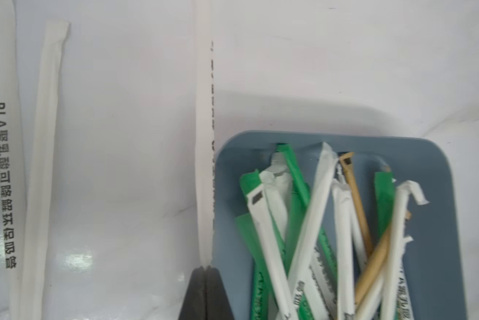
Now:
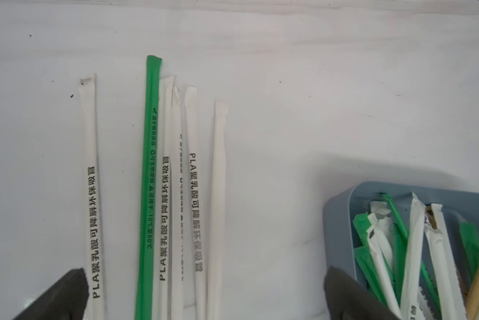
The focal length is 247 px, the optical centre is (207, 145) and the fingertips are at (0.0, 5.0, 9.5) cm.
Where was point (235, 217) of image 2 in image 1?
[71, 190]
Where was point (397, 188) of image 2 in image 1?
[296, 138]
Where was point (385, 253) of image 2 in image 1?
[277, 219]
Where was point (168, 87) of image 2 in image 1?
out of view
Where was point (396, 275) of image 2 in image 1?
[287, 245]
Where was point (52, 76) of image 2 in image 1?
out of view
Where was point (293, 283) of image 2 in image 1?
[156, 265]
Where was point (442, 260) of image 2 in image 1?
[345, 223]
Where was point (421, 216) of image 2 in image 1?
[330, 171]
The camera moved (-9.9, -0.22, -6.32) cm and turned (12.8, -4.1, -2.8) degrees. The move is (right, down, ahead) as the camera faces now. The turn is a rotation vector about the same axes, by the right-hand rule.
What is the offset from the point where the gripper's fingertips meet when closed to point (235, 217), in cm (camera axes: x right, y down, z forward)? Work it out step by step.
Match in image 1: (71, 190)
Lens distortion: small
With the camera's turn undone = (71, 190) rotated by (-12.8, 4.1, 2.8) degrees = (82, 241)
Shift in x = 82 − 235 = -153 px
Pixels from centre = 82 − 207 = -125 px
Depth = (focal length × move right − pixels from centre × move ahead) ÷ shift = (247 × (-9.9) − (-125) × (-6.32)) ÷ (-153) = (-2445.3 − 790) ÷ (-153) = -3235.3 ÷ (-153) = 21.1 cm
Right of the camera ≈ 2.4 cm
Down from the camera ≈ 5.8 cm
From the fingertips = (right, down, depth) − fingertips = (2.4, 5.8, 21.1) − (0.0, 5.0, 9.5) = (2.4, 0.8, 11.6) cm
Is that point where the fingertips would close? no
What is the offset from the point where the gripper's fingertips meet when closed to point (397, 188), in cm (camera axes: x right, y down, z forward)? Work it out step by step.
Match in image 1: (296, 138)
Lens distortion: small
With the camera's turn undone = (296, 138) rotated by (-12.8, 4.1, 2.8) degrees = (318, 200)
Shift in x = 318 − 397 = -79 px
Pixels from centre = 318 − 207 = 111 px
Depth = (focal length × move right − pixels from centre × move ahead) ÷ shift = (247 × (-9.9) − 111 × (-6.32)) ÷ (-79) = (-2445.3 − (-701.52)) ÷ (-79) = -1743.78 ÷ (-79) = 22.1 cm
Right of the camera ≈ 17.0 cm
Down from the camera ≈ 3.6 cm
From the fingertips = (right, down, depth) − fingertips = (17.0, 3.6, 22.1) − (0.0, 5.0, 9.5) = (17.0, -1.4, 12.6) cm
Is that point where the fingertips would close? no
